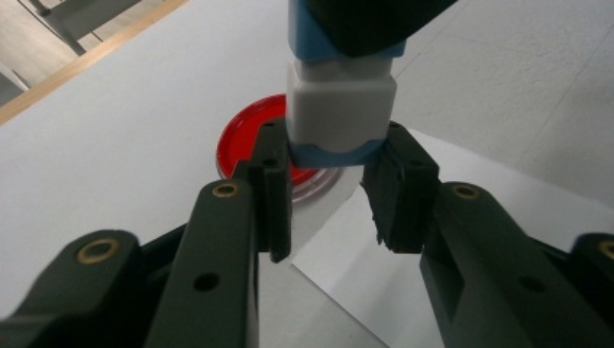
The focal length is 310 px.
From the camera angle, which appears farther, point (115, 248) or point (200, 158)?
point (200, 158)

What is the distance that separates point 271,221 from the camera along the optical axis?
0.09m

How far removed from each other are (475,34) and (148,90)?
270 millimetres

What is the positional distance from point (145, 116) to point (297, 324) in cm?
20.8

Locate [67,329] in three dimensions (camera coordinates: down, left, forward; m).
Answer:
(0.023, 0.035, 0.046)

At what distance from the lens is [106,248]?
0.06m

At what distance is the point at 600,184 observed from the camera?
14.4 cm

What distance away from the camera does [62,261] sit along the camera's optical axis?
0.06 m

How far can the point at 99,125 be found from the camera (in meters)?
0.27

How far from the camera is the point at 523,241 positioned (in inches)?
2.51

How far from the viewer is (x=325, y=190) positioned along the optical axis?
17.7 centimetres

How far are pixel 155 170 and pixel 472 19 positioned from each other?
257 mm

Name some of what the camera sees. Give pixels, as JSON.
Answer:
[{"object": "lid", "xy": [249, 138]}]

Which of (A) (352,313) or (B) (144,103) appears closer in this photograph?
(A) (352,313)

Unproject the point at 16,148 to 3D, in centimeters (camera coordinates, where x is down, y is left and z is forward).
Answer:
(-2.2, 25.5, 27.4)

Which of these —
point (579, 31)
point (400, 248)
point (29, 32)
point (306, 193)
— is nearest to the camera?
point (400, 248)

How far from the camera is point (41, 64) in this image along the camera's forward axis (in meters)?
1.79

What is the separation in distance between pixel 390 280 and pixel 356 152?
7.1 cm
